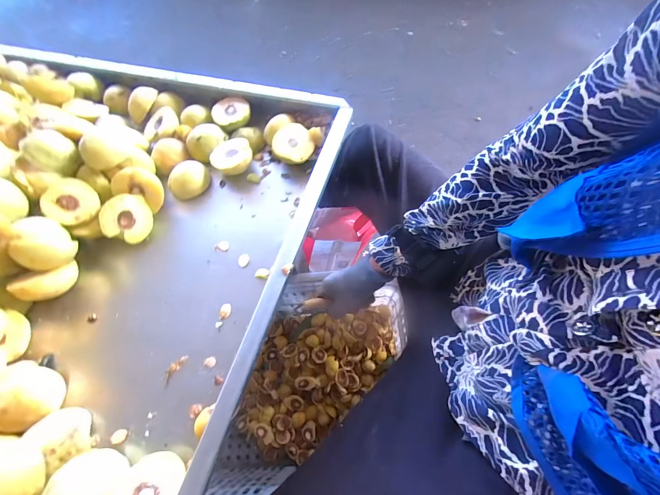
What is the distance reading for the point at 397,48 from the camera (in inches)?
45.01

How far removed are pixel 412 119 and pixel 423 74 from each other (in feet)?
0.658

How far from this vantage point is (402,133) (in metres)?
1.005

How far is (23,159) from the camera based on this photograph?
39.9cm

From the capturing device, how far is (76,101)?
21.74 inches

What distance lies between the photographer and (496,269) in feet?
1.148

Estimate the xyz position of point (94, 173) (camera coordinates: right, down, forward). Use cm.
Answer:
(-34.7, -10.9, 42.5)

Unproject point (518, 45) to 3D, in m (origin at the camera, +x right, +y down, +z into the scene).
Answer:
(0.713, -0.766, 1.093)

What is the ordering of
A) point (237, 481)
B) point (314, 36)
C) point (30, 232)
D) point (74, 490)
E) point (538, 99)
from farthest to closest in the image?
point (314, 36)
point (538, 99)
point (237, 481)
point (30, 232)
point (74, 490)

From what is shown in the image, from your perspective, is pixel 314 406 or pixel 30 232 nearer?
pixel 30 232

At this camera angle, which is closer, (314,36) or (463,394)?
(463,394)

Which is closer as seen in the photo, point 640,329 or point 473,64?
point 640,329

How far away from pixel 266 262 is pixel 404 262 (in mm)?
194

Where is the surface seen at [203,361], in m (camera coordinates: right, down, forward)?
(-0.157, 0.142, 0.359)

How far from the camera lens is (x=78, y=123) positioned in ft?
1.528

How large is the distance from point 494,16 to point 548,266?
1.427 meters

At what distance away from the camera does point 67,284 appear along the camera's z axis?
1.302 feet

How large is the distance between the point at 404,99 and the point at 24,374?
117.9 cm

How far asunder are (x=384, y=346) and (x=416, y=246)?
1.141 feet

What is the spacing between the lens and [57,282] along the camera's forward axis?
0.385 m

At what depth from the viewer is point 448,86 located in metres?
1.036

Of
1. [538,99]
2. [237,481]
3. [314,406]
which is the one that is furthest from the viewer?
[538,99]

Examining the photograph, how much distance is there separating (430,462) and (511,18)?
1.602 m
